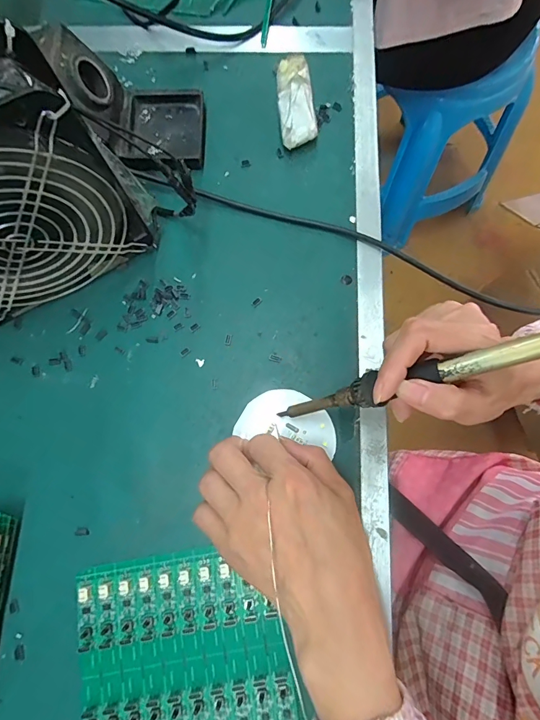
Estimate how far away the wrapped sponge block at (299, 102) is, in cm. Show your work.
Opposite edges: (288, 56), (301, 146)
True size ≈ 8.1 cm
Size in the image = √((301 − 288)² + (146 − 56)²) = 91 px
Focal length ≈ 390 px
Distance = focal length × true size ÷ size in the image = 390 × 8.1 ÷ 91 = 34.7 cm
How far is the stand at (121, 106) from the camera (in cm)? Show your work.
Opposite edges: (30, 35), (204, 119)
True size ≈ 15.8 cm
Size in the image = √((204 − 30)² + (119 − 35)²) = 193 px
Distance = focal length × true size ÷ size in the image = 390 × 15.8 ÷ 193 = 31.9 cm
